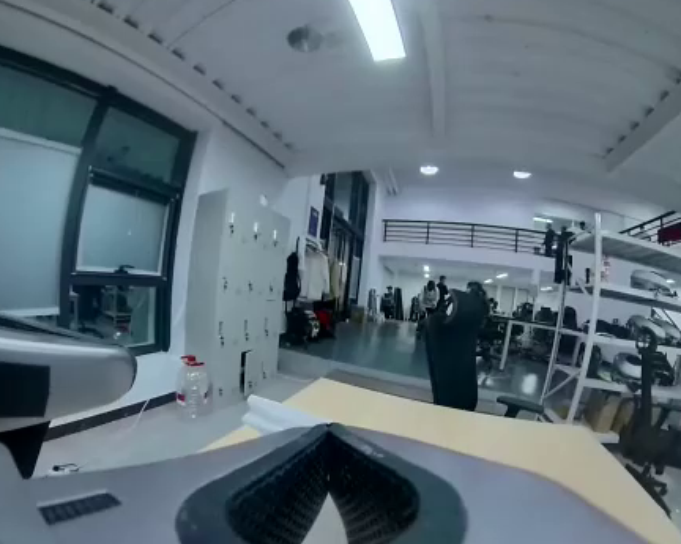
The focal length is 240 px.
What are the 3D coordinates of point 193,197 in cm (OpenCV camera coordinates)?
(-126.8, -68.1, 187.9)

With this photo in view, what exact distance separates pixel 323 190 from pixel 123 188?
294.8 cm

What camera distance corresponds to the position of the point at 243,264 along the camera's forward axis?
6.219ft

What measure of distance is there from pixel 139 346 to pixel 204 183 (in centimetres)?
157.1

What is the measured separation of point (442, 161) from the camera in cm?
234.0

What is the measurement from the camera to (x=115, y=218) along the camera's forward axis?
58.89 inches

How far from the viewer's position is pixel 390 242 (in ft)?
15.516

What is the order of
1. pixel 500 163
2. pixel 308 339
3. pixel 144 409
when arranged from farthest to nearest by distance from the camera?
pixel 308 339 > pixel 500 163 > pixel 144 409

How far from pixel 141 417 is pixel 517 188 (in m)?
5.890

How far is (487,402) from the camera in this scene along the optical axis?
6.205 feet

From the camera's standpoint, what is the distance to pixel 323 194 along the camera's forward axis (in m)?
4.015

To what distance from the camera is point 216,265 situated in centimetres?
167.5

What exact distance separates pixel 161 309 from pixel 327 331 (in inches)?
94.85

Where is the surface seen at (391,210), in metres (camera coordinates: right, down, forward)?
(0.996, -1.211, 4.642)

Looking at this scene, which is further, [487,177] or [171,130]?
[487,177]

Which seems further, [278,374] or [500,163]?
[278,374]

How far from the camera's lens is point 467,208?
4.141 meters

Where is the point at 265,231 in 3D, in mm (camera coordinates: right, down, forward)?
(-673, -381, 2121)

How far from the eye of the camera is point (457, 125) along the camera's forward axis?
6.749ft

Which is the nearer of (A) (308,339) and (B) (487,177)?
(A) (308,339)

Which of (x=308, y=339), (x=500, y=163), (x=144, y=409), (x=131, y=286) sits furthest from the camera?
(x=308, y=339)

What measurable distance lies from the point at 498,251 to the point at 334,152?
3.293 meters

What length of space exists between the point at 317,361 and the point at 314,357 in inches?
2.68
